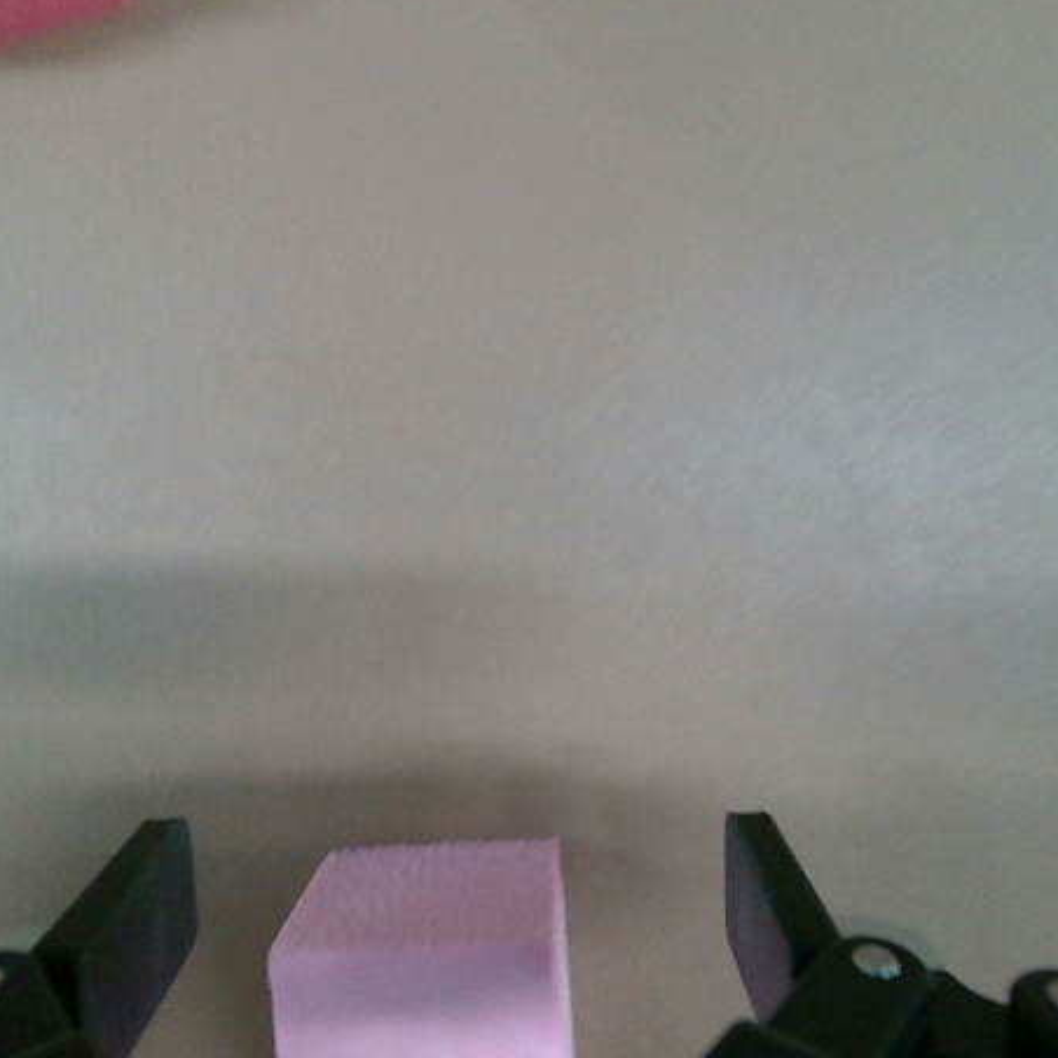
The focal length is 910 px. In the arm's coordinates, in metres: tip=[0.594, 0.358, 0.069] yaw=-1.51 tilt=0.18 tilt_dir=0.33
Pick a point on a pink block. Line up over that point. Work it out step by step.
Pink block: pixel (413, 951)
Spot straight below the gripper: (490, 741)
Offset right in the image ≈ -0.011 m
Offset up in the image ≈ -0.028 m
Image right, in the arm's axes = (cos(yaw), sin(yaw)) = (cos(-1.51), sin(-1.51)) = (0.061, -0.998)
Image up, in the arm's axes = (-sin(yaw), cos(yaw)) = (0.998, 0.061)
Move = offset right × image right + offset up × image up = -0.011 × (0.061, -0.998) + (-0.028) × (0.998, 0.061) = (-0.029, 0.009) m
Target = tip + move = (0.594, 0.358) + (-0.029, 0.009) = (0.565, 0.367) m
Length of the move = √((-0.029)² + 0.009²) = 0.030 m
Lined up already (within 0.02 m)? 0.030 ≥ 0.02, so no
